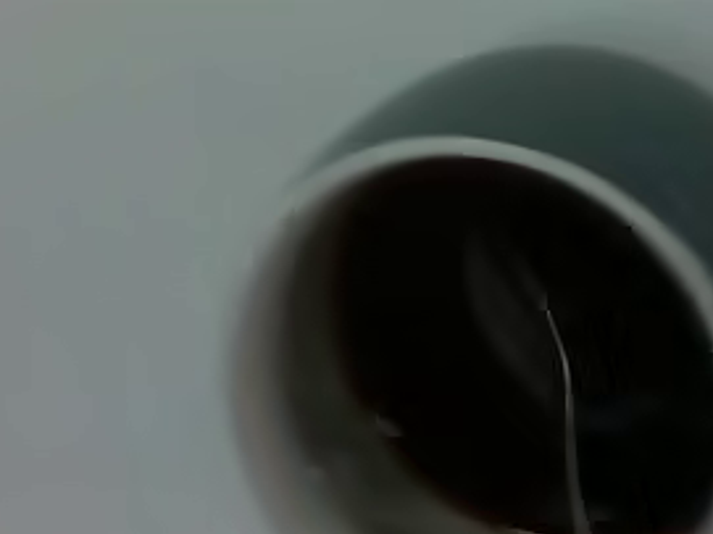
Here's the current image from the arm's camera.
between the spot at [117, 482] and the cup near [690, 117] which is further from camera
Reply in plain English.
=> When the spot at [117, 482] and the cup near [690, 117] are compared by camera distance, the farther is the spot at [117, 482].
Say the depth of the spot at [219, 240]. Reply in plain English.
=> In camera coordinates, the spot at [219, 240] has a depth of 32.5 cm.
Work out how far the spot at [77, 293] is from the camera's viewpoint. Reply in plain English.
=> The camera sees the spot at [77, 293] at a depth of 33.8 cm.
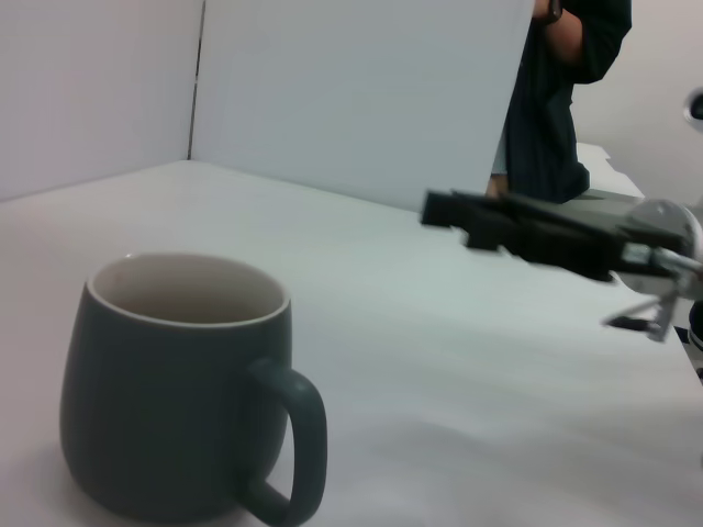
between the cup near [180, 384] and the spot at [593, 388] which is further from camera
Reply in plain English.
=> When the cup near [180, 384] and the spot at [593, 388] are compared by camera distance, the farther is the spot at [593, 388].
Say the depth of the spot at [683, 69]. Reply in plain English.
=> In camera coordinates, the spot at [683, 69] has a depth of 160.4 cm.
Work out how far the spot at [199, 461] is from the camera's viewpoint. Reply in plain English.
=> The camera sees the spot at [199, 461] at a depth of 25.2 cm.
